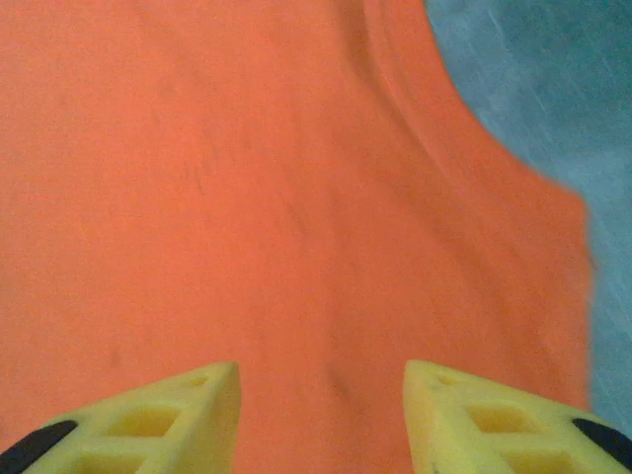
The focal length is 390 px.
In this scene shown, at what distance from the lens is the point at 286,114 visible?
0.201 m

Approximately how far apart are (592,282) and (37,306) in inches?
12.00

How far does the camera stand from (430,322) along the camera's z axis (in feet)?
0.556

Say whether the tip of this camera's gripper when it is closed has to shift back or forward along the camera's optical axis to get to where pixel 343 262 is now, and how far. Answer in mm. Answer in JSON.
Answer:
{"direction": "forward", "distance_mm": 91}

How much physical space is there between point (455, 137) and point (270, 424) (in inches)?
6.37

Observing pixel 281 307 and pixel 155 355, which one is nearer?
pixel 281 307

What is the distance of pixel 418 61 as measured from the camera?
0.182m

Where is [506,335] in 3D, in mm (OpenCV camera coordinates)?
(77, 42, 160)

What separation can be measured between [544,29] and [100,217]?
0.834 feet

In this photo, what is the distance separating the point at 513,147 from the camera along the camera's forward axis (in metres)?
0.165

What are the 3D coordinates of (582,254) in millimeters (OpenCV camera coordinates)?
(105, 8, 154)

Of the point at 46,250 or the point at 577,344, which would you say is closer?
the point at 577,344

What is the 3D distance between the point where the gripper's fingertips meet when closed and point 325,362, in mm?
93

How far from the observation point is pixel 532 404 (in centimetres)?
6.9

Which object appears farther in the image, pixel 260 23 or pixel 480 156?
pixel 260 23

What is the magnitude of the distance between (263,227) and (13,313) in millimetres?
187

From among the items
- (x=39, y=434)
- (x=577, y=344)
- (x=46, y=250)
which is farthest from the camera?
(x=46, y=250)

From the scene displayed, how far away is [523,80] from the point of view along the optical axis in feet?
0.546

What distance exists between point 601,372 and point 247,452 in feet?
0.529

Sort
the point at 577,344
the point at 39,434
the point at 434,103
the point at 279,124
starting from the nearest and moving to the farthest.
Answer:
1. the point at 39,434
2. the point at 577,344
3. the point at 434,103
4. the point at 279,124

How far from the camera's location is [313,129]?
195 mm

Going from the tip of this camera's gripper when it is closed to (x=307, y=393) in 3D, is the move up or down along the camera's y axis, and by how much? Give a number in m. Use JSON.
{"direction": "down", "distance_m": 0.041}

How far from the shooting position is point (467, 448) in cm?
5.7

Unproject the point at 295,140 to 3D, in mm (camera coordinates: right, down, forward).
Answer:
(-12, -48, 198)

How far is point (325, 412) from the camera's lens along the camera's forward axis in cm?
18.0

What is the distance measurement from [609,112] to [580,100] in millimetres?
12

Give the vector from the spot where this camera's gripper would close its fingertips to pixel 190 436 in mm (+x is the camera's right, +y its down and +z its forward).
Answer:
(-21, -3, -32)
